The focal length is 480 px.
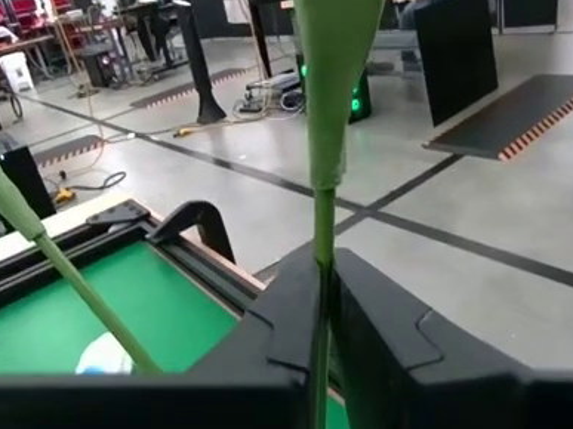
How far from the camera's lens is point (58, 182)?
336.7 cm

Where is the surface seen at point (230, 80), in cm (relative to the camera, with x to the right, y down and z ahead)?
(-58.8, -139.8, 491.5)

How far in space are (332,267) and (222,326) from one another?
294mm

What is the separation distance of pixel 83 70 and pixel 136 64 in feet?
2.34

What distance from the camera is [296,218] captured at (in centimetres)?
227.7

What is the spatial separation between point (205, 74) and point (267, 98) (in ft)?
1.78

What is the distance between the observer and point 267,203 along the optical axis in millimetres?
2461

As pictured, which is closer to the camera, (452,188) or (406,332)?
(406,332)

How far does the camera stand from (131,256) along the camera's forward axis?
1.637 ft

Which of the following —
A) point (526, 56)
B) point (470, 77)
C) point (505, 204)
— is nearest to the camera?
point (505, 204)

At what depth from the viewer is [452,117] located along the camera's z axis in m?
3.03

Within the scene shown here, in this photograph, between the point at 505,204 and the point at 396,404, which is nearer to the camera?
the point at 396,404

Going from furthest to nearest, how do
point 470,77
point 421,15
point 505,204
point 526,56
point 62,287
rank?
point 526,56, point 470,77, point 421,15, point 505,204, point 62,287

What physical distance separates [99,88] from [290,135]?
3.83 m

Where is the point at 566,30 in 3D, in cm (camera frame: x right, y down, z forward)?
(253.3, -167.3, 433.2)

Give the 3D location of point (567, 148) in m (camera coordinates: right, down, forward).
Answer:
(1.375, -0.325, 2.375)

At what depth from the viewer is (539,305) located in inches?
59.07

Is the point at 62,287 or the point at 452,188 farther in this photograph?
the point at 452,188

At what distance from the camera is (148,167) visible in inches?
129.04

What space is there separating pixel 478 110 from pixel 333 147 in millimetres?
3250

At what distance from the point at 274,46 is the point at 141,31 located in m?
1.86

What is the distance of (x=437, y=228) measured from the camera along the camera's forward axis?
197.6 centimetres

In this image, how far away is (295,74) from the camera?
4.14m
